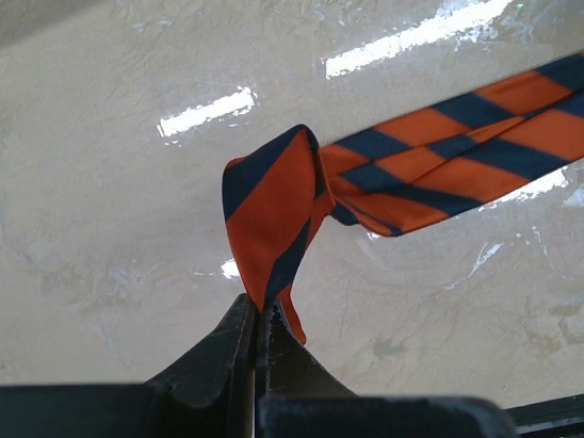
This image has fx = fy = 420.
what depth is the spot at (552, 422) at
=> It's roughly 0.294 m from the lens.
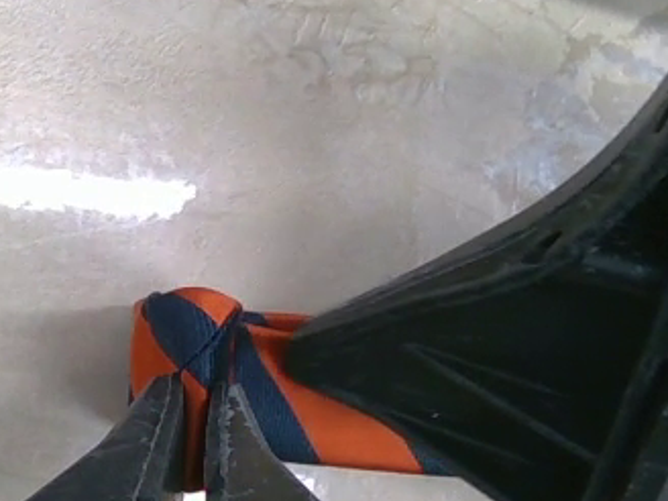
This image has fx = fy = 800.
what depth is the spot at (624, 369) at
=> It's roughly 0.161 m from the lens.
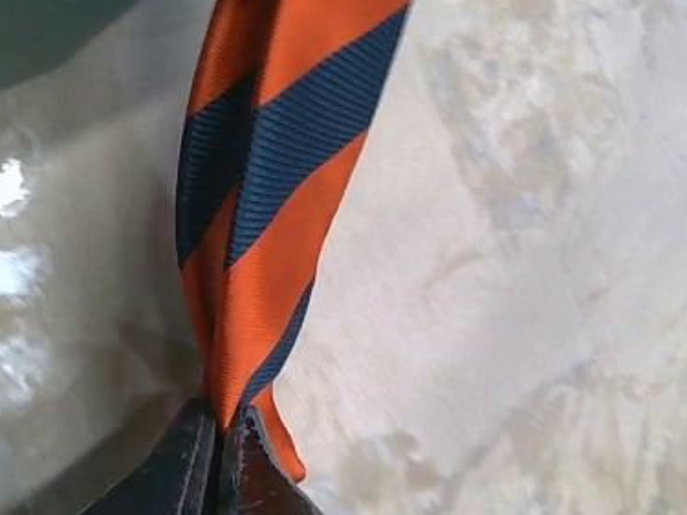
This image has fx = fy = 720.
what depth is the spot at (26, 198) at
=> It's roughly 0.147 m from the lens.
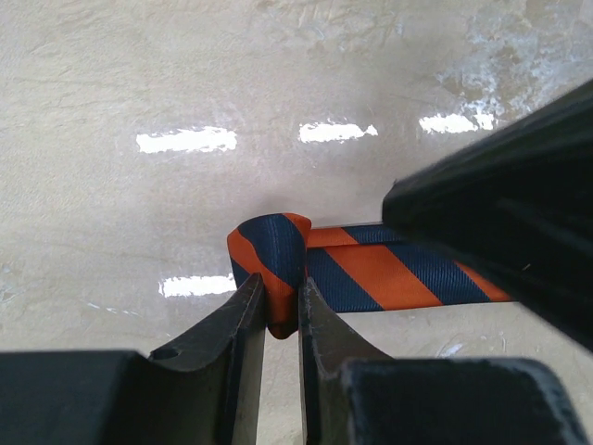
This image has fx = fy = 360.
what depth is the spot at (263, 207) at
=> It's roughly 0.189 m from the lens.
